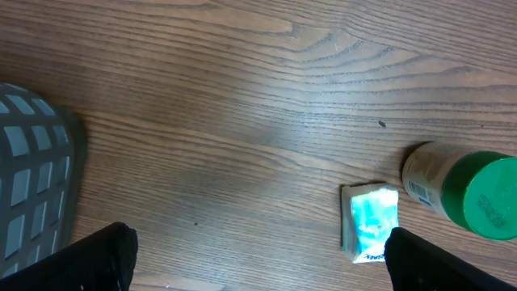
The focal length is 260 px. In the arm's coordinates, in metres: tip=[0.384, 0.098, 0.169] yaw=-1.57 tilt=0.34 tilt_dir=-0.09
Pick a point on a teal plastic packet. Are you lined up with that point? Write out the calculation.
Teal plastic packet: at (368, 200)
Going straight down, the gripper lands at: (252, 158)
Offset right in the picture ≈ 0.110 m
Offset up in the picture ≈ -0.035 m
Picture right, in the arm's axes = (cos(yaw), sin(yaw)) = (cos(-1.57), sin(-1.57)) = (0.001, -1.000)
Picture up, in the arm's axes = (-sin(yaw), cos(yaw)) = (1.000, 0.001)
Move = offset right * picture right + offset up * picture up = 0.110 * (0.001, -1.000) + (-0.035) * (1.000, 0.001) = (-0.035, -0.110) m
New position = tip + move = (0.384, 0.098) + (-0.035, -0.110) = (0.349, -0.012) m
Distance to move = sqrt((-0.035)^2 + (-0.110)^2) = 0.115 m
Lined up (within 0.02 m)? 0.115 >= 0.02, so no
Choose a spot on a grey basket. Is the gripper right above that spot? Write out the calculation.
Grey basket: at (36, 137)
Going straight down, the gripper lands at: (252, 158)
Offset right in the picture ≈ -0.149 m
Offset up in the picture ≈ 0.027 m
Picture right, in the arm's axes = (cos(yaw), sin(yaw)) = (cos(-1.57), sin(-1.57)) = (0.001, -1.000)
Picture up, in the arm's axes = (-sin(yaw), cos(yaw)) = (1.000, 0.001)
Move = offset right * picture right + offset up * picture up = -0.149 * (0.001, -1.000) + 0.027 * (1.000, 0.001) = (0.027, 0.149) m
New position = tip + move = (0.384, 0.098) + (0.027, 0.149) = (0.411, 0.247) m
Distance to move = sqrt(0.027^2 + 0.149^2) = 0.151 m
Lined up (within 0.02 m)? 0.151 >= 0.02, so no
